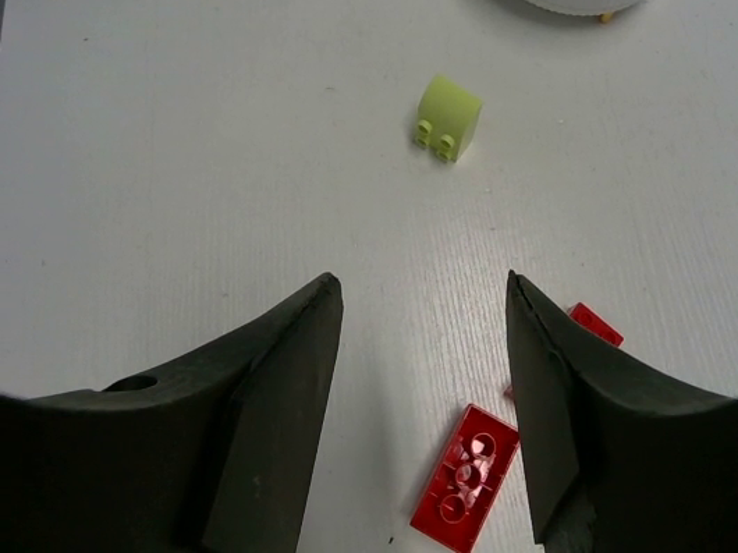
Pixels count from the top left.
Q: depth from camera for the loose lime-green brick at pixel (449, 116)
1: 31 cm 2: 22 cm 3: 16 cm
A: 1
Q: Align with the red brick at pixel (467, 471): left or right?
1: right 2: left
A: 1
